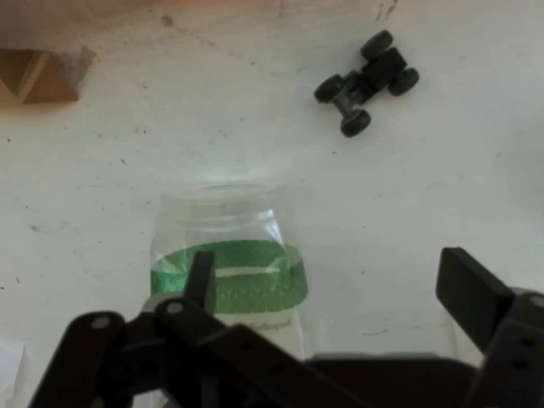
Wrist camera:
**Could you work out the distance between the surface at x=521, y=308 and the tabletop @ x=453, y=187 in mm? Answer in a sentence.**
The straight-line distance between the surface at x=521, y=308 and the tabletop @ x=453, y=187 is 96 millimetres.

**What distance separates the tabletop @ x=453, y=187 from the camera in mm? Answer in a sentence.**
The camera depth at the tabletop @ x=453, y=187 is 201 millimetres.

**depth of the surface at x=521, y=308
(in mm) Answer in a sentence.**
The estimated depth of the surface at x=521, y=308 from the camera is 114 millimetres.

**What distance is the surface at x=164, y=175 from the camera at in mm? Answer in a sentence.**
Measured from the camera, the surface at x=164, y=175 is 196 millimetres away.

